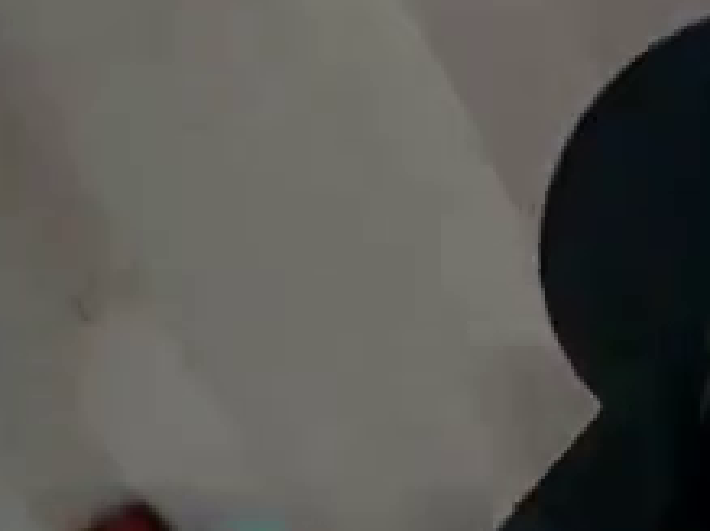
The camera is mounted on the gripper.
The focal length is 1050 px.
What depth would a depth sensor at the camera report for the spot at (202, 445) in metres? Leave out the unit. Answer: 0.373
what depth is the spot at (251, 403) at
Measure in metres. Leave out the unit. Answer: 0.362
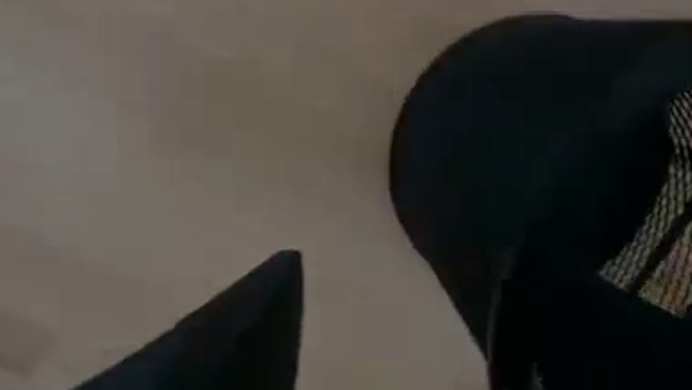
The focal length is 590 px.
What depth would a depth sensor at the camera report for the spot at (317, 132) in metres? Leave out the unit. Answer: 0.157
what depth is the spot at (490, 42) at
Measure in metres. Leave out the unit. Answer: 0.141
